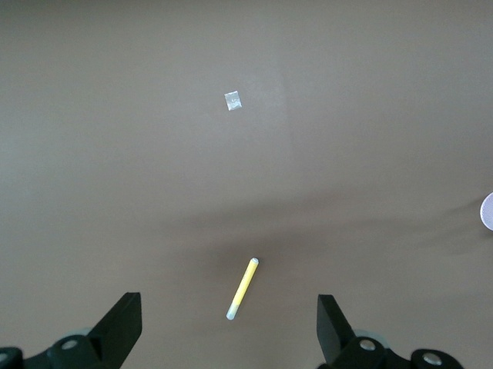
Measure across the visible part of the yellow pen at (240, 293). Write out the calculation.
Real span ≈ 13.7 cm
Opposite edges: (229, 319), (256, 257)
Span in the image = √((256 - 229)² + (319 - 257)²) = 68 px
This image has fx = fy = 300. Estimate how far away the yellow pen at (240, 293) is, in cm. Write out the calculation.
Depth = focal length · real span / span in the image = 300 · 13.7 / 68 = 60.4 cm
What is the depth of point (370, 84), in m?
0.524
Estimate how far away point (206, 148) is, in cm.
54.1
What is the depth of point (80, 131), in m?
0.538
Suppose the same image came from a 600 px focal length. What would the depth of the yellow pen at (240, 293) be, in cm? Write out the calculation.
Depth = focal length · real span / span in the image = 600 · 13.7 / 68 = 120.9 cm
